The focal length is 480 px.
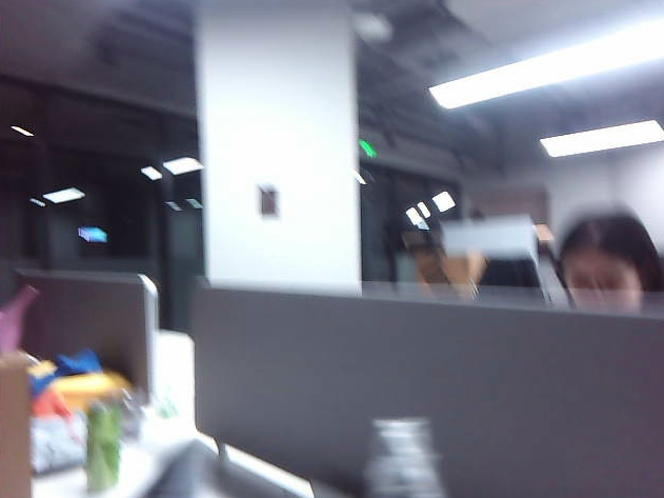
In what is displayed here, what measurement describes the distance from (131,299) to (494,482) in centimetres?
101.1

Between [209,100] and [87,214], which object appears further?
[87,214]

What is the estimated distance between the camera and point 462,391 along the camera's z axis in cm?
57.6

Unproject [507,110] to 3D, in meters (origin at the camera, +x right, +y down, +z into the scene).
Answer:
(2.070, -1.636, 5.640)

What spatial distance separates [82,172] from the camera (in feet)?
12.365

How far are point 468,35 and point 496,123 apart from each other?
2380mm

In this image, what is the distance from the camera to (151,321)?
1233mm

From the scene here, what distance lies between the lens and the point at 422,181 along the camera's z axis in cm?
573.5

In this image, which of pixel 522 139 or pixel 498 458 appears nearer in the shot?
pixel 498 458

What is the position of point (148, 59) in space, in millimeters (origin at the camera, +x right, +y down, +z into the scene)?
(-1295, -1341, 3417)

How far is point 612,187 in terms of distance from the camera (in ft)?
16.570

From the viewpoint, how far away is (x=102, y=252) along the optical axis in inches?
150.38

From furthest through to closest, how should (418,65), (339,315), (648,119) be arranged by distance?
(648,119) > (418,65) > (339,315)

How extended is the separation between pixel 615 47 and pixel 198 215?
3364 millimetres

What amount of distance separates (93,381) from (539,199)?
5355 millimetres

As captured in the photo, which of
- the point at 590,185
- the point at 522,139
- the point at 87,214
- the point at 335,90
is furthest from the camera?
the point at 522,139

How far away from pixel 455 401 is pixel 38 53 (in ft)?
11.217

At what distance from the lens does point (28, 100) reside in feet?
11.311

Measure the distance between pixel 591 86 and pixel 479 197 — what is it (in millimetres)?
1706

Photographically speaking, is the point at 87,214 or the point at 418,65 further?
the point at 418,65

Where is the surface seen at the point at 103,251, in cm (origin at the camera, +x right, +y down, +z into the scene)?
(-180.6, 1.7, 382.1)

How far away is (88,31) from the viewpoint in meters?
2.910

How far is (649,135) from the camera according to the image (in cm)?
460.1
